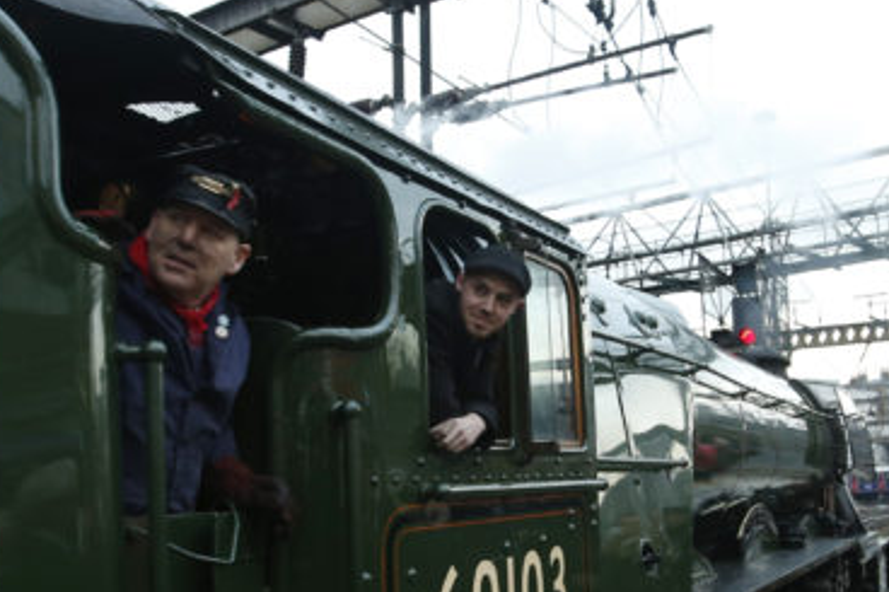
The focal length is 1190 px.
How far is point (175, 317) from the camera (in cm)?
264.8
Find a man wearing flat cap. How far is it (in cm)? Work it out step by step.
Pixel: (192, 344)
Opposite edges: (187, 167), (192, 508)
Apparent span = sqrt((192 - 187)**2 + (508 - 167)**2) = 341 px
Real span ~ 76.2 cm
Distance from the camera = focal length * real span / apparent span = 1190 * 76.2 / 341 = 265.9 cm
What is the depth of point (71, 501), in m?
2.111
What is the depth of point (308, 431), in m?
2.911
